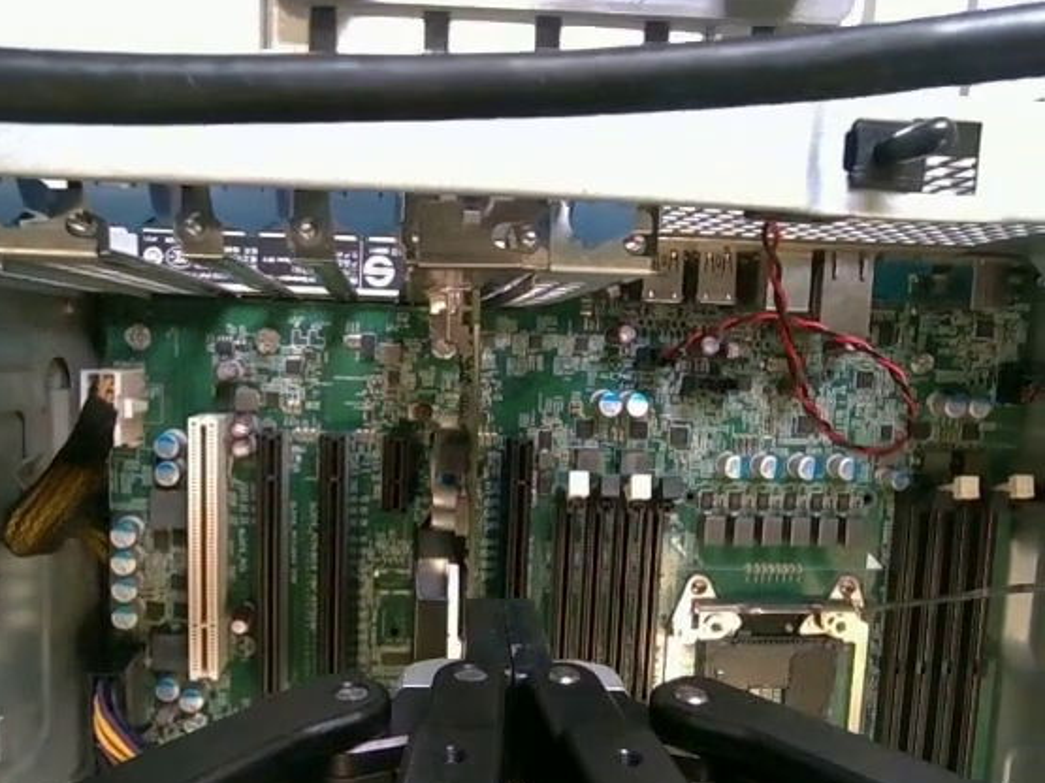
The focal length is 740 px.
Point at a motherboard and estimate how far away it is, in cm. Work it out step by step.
Pixel: (324, 482)
Opposite edges: (111, 483), (1004, 520)
Apparent size = √((1004 - 111)² + (520 - 483)²) = 894 px
Real size ≈ 31.6 cm
Distance from the camera = focal length · real size / apparent size = 740 · 31.6 / 894 = 26.2 cm
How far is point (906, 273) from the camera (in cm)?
25.0
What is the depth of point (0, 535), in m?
0.18
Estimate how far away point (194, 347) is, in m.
0.24
